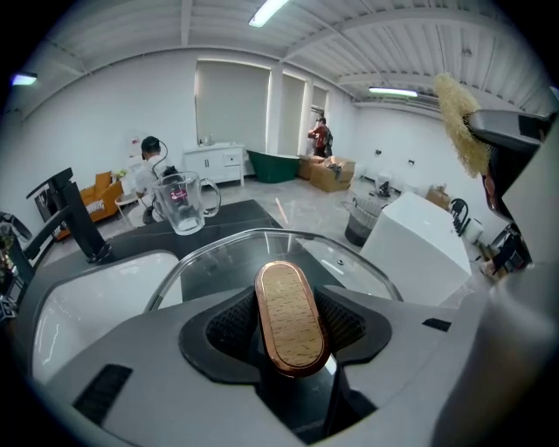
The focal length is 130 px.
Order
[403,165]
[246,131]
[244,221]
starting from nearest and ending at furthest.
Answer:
[244,221] → [246,131] → [403,165]

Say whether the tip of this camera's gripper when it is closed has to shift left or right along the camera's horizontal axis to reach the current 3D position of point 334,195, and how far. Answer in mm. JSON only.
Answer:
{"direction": "right", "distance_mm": 962}

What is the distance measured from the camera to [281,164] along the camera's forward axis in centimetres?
255.5

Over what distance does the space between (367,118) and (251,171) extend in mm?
4210

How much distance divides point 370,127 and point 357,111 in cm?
79.8

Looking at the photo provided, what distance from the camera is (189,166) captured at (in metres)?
1.761

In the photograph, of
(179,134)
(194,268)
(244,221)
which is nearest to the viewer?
(194,268)

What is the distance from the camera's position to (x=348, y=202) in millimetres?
2267

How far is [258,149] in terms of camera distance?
2.847 metres

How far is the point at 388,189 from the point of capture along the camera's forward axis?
2.785m

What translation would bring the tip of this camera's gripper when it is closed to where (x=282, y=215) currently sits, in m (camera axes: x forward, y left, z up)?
(1.619, 0.028, 0.144)

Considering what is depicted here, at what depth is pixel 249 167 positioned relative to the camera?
2.722 meters

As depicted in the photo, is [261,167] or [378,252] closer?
[378,252]

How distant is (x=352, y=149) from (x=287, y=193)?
12.043 feet

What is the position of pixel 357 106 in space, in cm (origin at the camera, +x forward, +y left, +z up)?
(332.9, -252.0, 396.2)

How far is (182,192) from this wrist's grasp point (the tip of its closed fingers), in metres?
0.197

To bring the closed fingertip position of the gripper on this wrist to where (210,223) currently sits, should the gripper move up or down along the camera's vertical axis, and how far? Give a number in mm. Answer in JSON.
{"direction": "up", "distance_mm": 50}

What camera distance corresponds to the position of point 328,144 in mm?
3206

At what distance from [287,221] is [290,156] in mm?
1816

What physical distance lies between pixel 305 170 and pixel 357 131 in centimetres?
293.7

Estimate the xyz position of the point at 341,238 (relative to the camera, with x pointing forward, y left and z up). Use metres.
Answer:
(1.434, -0.648, -0.191)

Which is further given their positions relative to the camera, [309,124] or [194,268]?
[309,124]

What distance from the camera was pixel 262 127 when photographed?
2615mm

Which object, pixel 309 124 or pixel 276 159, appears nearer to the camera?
pixel 276 159

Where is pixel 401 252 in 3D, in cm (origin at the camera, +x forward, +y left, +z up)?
(72.1, -80.2, -21.1)

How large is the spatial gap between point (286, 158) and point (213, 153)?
1.390 m

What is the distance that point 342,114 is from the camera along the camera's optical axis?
326.9 centimetres
